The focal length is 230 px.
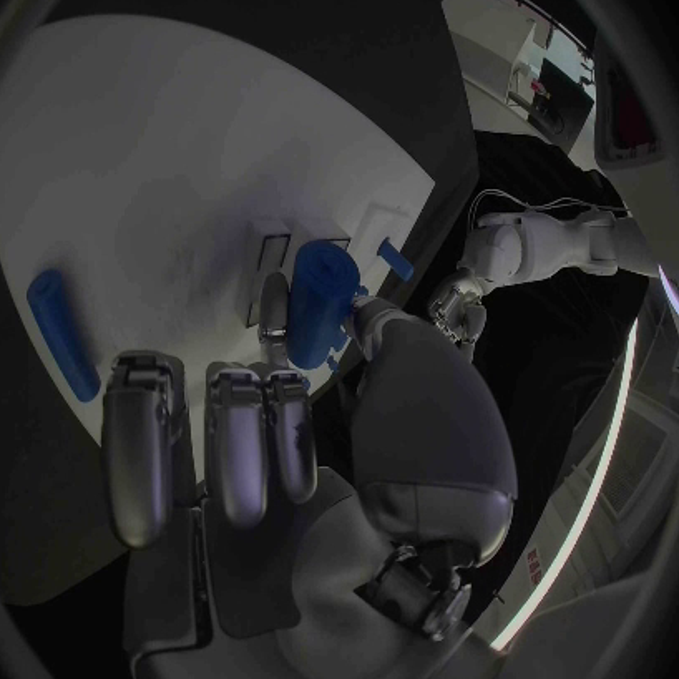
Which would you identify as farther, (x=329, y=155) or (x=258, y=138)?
(x=329, y=155)

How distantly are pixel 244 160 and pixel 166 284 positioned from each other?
5.6cm

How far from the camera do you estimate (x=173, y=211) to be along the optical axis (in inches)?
2.54

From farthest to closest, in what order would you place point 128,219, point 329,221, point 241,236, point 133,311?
point 329,221
point 241,236
point 133,311
point 128,219

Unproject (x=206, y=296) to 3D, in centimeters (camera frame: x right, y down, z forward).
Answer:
(-7.0, -1.8, 10.4)

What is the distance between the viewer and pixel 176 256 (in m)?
0.077

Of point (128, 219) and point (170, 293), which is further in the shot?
point (170, 293)

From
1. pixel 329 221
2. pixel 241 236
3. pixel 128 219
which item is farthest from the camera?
pixel 329 221

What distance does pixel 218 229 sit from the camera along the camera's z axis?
0.284ft

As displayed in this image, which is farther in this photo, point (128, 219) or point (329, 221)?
point (329, 221)

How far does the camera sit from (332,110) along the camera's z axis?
91 millimetres

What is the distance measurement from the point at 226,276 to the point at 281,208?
41 mm

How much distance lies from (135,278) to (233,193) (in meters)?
0.050

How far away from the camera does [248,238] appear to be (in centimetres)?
10.2

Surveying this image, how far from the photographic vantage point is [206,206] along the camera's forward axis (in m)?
0.075

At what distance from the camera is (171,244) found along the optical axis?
2.83 inches

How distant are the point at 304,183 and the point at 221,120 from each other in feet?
0.185

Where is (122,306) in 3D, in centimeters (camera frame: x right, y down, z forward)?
(-9.0, -1.1, 6.6)

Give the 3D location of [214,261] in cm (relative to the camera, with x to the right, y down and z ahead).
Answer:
(-6.0, -3.1, 9.6)

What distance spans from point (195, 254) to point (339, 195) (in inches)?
3.84

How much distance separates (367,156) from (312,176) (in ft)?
0.166

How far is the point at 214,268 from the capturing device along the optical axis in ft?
0.322

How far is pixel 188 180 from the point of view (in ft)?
0.204
